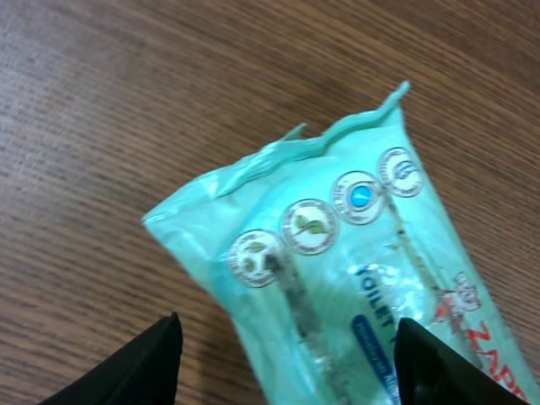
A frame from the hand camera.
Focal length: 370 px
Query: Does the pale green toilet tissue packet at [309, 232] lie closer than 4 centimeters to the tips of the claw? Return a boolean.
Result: True
